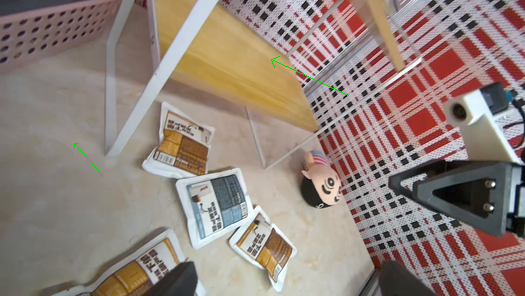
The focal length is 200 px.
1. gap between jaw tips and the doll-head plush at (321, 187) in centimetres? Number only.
41.7
